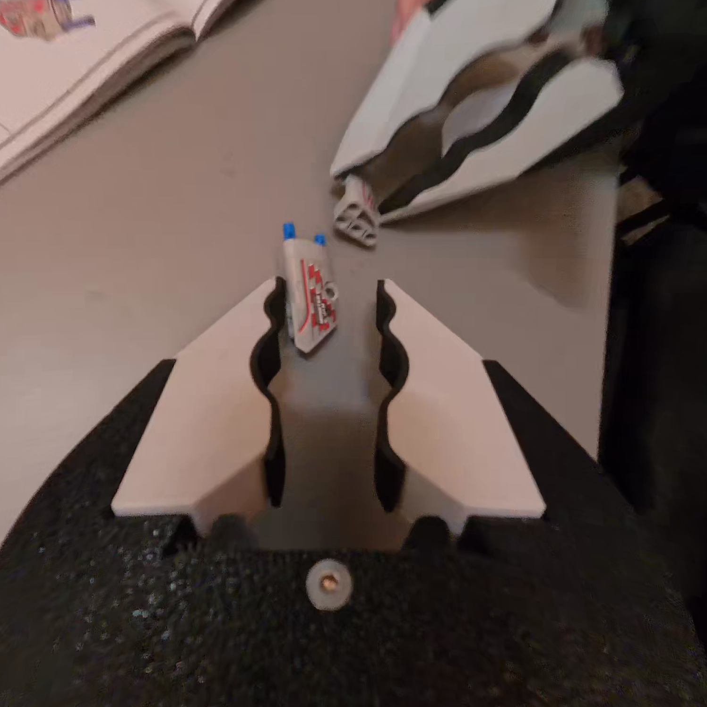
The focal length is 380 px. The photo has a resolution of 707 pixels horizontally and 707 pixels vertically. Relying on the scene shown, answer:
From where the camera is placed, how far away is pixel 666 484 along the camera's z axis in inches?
8.75

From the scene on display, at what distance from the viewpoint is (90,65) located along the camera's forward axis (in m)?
0.133

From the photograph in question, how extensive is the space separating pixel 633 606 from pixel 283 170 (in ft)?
0.591

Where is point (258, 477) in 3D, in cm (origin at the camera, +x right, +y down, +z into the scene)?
(-1.8, 2.2, 7.0)

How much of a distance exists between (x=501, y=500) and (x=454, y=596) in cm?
2.1

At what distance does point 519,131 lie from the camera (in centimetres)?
14.6

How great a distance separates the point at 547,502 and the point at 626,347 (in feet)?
0.786

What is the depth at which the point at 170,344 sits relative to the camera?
0.454 feet

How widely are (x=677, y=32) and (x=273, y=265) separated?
0.161 m

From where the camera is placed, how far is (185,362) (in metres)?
0.092

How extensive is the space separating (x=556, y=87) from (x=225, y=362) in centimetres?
15.1

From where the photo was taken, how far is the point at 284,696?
1.73 inches

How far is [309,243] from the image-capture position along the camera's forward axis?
160 mm

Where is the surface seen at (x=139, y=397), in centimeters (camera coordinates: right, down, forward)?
(-4.8, 0.9, 8.2)

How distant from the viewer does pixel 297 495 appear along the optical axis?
14.7cm

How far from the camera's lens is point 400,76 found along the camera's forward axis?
13.0cm

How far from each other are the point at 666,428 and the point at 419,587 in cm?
24.2

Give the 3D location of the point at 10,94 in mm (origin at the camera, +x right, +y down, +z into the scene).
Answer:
(-127, -95, 125)
